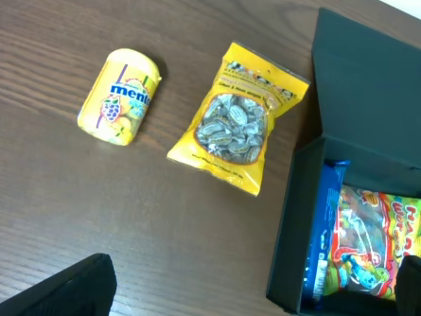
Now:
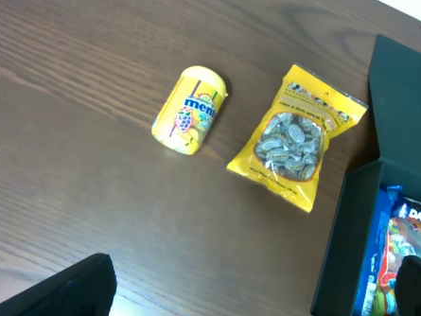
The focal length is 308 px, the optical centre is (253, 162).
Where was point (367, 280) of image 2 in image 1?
[318, 258]
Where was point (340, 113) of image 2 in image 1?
[283, 90]
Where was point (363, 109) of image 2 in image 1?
[306, 85]
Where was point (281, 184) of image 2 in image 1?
[226, 168]
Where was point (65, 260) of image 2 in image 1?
out of view
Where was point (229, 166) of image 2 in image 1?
[169, 155]
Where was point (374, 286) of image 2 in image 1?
[325, 263]
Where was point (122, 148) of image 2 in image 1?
[48, 143]
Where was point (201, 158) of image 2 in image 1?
[139, 148]
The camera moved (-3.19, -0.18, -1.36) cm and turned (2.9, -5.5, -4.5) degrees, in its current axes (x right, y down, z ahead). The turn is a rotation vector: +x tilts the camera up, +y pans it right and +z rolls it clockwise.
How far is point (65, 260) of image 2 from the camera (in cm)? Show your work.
Same point in image 1: out of view, so can't triangulate
Depth ≈ 32.2 cm
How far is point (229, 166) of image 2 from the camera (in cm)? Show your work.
Same point in image 1: (169, 155)
Lens distortion: small
With the camera's turn undone = (169, 155) rotated by (-2.9, 5.5, 4.5) degrees = (200, 165)
Disparity in x = 200 − 229 = -29 px
Pixels from centre = 200 − 253 = -53 px
Depth = (focal length × move right − pixels from centre × move ahead) ÷ disparity = (308 × (-3.19) − (-53) × (-1.36)) ÷ (-29) = (-982.52 − 72.08) ÷ (-29) = -1054.6 ÷ (-29) = 36.4 cm
